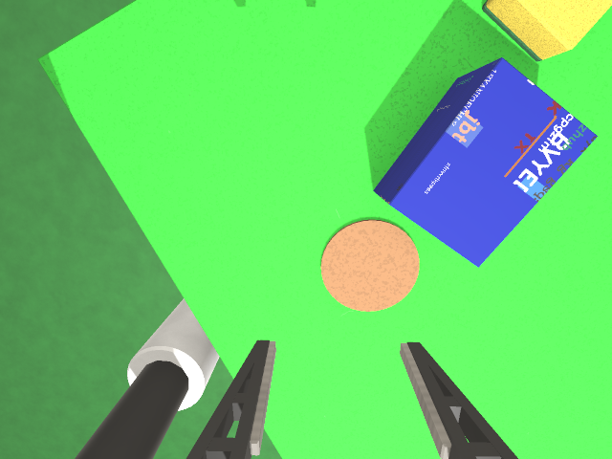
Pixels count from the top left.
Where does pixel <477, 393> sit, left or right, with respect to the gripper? right
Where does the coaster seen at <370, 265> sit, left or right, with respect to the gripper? right
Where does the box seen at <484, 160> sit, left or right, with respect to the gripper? right
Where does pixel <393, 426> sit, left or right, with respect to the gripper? right
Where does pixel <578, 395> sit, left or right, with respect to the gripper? right
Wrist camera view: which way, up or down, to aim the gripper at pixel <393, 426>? down
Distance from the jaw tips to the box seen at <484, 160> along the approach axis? 14 cm
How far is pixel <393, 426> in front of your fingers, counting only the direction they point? 20 cm
